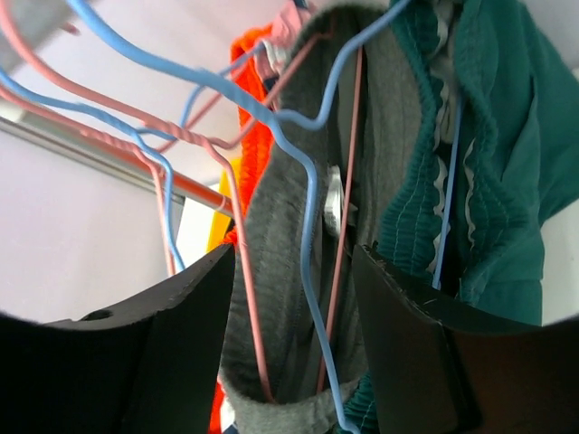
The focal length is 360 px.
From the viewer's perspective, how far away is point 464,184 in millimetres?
221

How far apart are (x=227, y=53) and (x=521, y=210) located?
1.398 ft

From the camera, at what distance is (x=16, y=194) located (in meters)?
0.712

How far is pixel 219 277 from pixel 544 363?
10.1 cm

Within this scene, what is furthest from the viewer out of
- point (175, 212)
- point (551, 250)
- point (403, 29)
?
point (175, 212)

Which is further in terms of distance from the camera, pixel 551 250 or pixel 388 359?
pixel 551 250

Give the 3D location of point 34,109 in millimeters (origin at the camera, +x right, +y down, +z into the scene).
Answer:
(-201, -76, 266)

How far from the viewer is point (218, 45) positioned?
18.99 inches

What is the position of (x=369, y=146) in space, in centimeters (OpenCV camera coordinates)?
(5.3, -4.5, 25.0)

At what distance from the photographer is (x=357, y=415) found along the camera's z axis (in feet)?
0.568

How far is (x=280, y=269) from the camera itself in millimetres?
226

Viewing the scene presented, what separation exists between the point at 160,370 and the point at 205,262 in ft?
0.161

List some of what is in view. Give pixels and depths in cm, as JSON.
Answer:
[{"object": "teal shorts", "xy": [488, 181], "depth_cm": 21.6}, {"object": "grey shorts", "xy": [280, 297], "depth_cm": 22.1}]

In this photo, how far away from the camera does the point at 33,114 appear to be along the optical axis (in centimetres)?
26.7

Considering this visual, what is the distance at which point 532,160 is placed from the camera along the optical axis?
275 mm

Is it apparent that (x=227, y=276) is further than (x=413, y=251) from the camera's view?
No

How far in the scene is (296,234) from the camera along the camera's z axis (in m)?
0.233

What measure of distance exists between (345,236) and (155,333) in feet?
0.616
